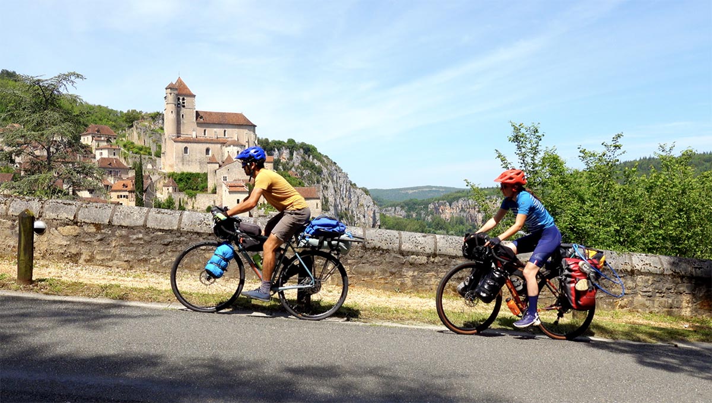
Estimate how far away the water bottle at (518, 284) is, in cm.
566.4
